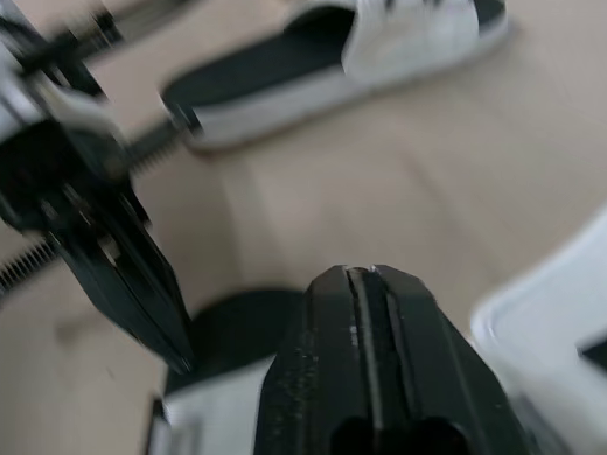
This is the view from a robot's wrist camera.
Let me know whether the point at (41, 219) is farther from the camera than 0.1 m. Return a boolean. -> True
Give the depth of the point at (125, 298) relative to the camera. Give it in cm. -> 17.3 cm.
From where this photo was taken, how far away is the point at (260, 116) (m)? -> 0.291 m.
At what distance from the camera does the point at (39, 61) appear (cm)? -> 15.5 cm.
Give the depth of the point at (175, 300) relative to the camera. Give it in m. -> 0.180 m.
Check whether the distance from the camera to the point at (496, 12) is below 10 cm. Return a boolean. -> False
